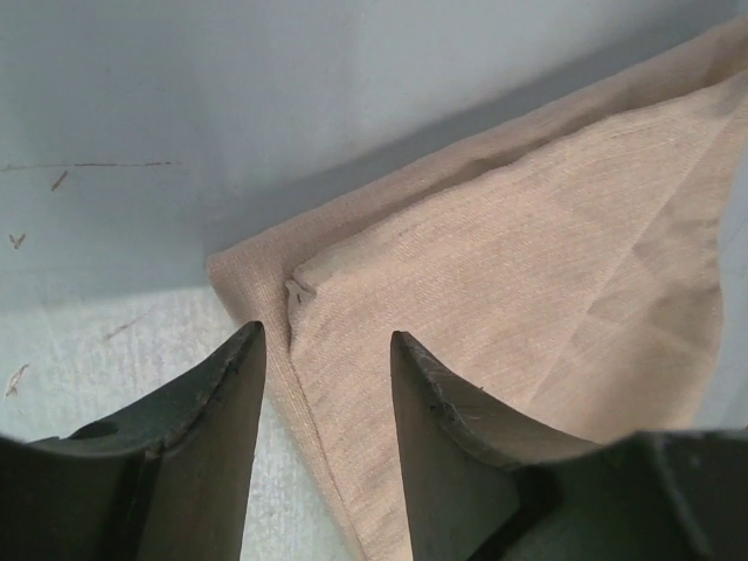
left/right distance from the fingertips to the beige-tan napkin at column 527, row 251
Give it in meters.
0.081 right

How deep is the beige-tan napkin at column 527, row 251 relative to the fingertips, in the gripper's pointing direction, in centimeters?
5.7

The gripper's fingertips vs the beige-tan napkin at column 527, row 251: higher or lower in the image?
lower

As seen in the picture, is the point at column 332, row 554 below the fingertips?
yes

